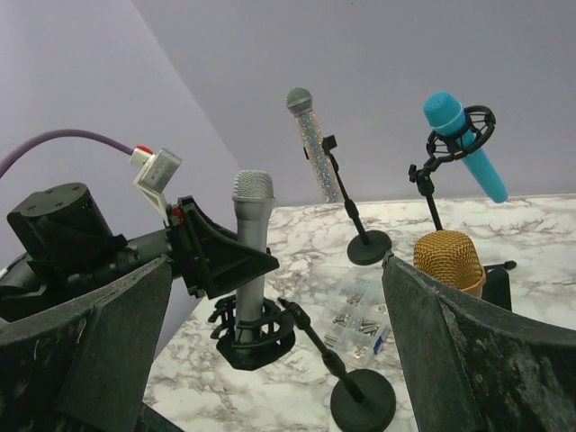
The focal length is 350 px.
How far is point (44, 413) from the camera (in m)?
0.073
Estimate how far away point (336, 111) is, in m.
0.882
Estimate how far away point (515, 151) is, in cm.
73.4
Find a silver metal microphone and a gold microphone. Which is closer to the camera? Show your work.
Silver metal microphone: at (253, 195), depth: about 38.4 cm
Gold microphone: at (445, 254), depth: about 23.7 cm
Depths: 23.7 < 38.4
Closer to the camera: gold microphone
